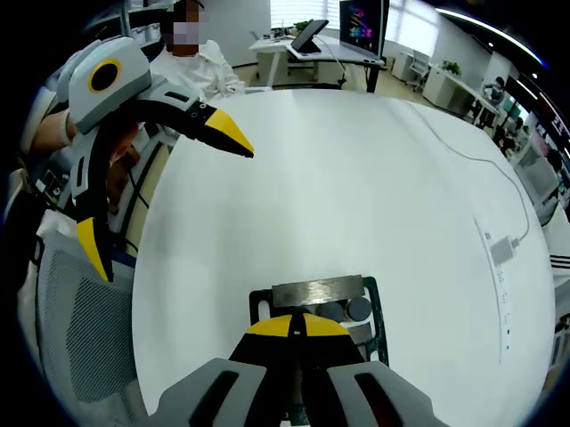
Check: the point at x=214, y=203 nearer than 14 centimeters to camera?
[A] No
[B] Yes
[A]

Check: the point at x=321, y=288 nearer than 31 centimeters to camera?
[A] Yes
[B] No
[A]

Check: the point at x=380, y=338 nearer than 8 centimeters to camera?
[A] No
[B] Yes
[A]

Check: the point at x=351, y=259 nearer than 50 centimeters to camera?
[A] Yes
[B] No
[A]

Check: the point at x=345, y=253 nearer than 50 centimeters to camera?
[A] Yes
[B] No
[A]

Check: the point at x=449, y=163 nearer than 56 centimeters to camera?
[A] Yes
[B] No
[A]

